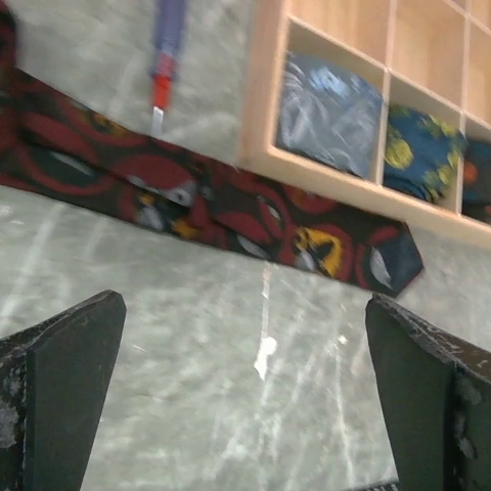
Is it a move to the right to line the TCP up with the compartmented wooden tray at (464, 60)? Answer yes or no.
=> yes
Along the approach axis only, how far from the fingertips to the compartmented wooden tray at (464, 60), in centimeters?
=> around 35.6 cm
